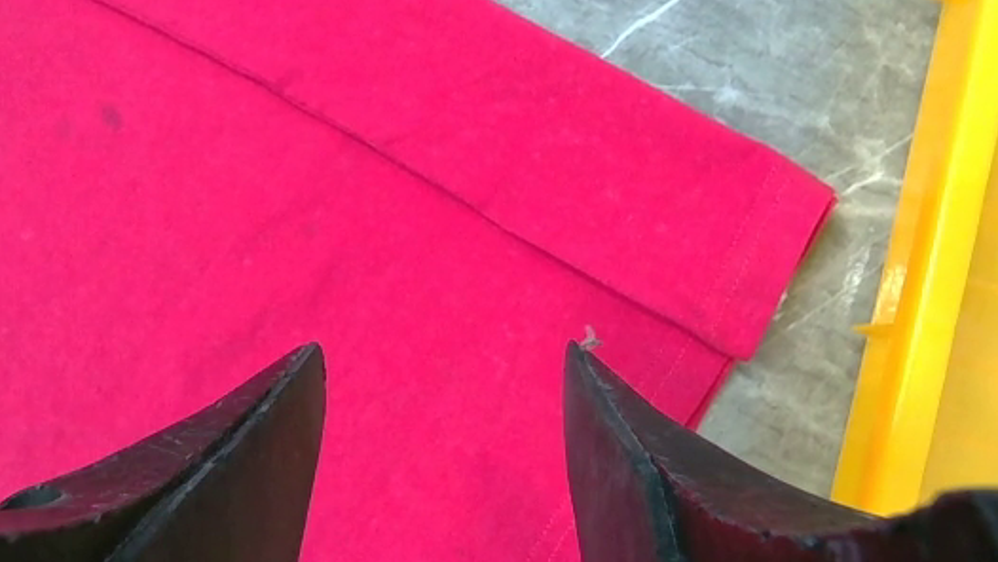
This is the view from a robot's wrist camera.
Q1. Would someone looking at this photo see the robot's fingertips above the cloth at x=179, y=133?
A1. No.

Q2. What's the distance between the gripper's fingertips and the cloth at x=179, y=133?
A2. The cloth is 7.7 in away.

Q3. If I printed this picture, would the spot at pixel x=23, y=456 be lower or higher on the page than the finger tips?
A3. The spot at pixel x=23, y=456 is lower in the picture.

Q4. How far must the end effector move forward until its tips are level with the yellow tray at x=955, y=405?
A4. Roughly 2.0 in ahead of the tips.

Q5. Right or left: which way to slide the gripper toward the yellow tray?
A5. Right, judging by the image.

